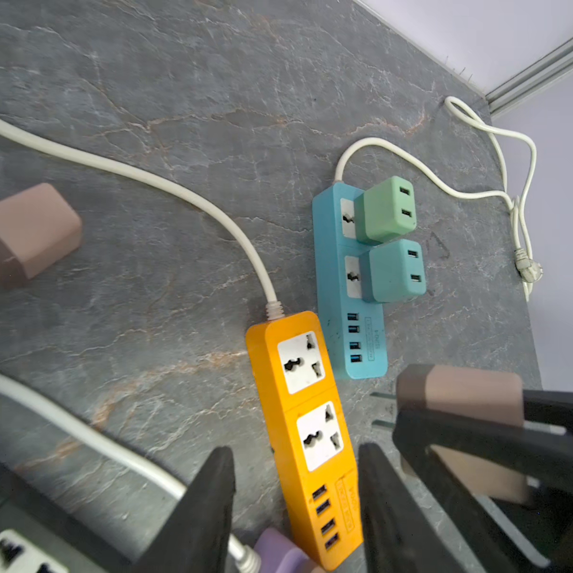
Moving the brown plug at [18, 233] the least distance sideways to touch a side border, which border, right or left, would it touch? Left
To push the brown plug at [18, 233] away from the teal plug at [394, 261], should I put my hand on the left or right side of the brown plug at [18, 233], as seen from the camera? Right
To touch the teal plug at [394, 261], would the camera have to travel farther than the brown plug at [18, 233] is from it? Yes
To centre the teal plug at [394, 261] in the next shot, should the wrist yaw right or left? Right
